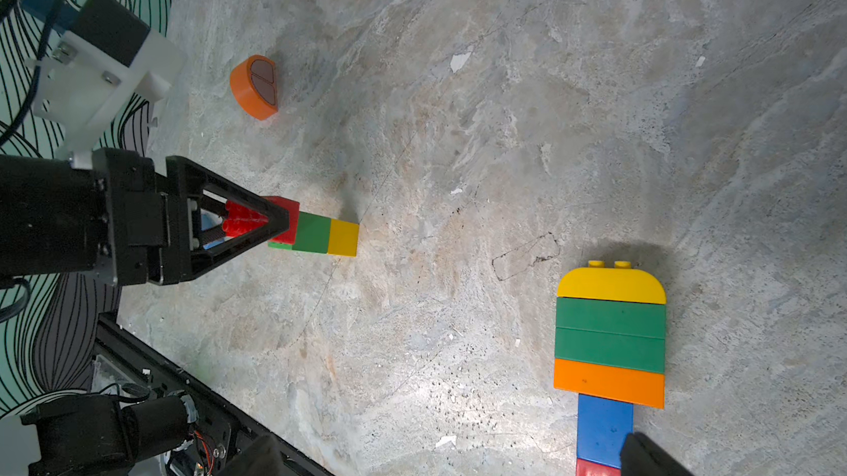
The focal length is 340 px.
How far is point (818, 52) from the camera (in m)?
0.208
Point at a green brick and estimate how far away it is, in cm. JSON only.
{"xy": [593, 347], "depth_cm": 22.4}
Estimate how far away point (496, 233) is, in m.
0.290
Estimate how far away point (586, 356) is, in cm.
22.5
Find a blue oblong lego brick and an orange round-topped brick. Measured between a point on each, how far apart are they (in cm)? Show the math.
Blue oblong lego brick: pixel (606, 419), depth ≈ 21.8 cm
Orange round-topped brick: pixel (253, 76), depth ≈ 40.5 cm
Gap across the image ≈ 44.2 cm
Depth gap = 40.5 - 21.8 = 18.7 cm
Total distance = √(gap across the image² + depth gap²) = √(44.2² + 18.7²) = 48.0 cm
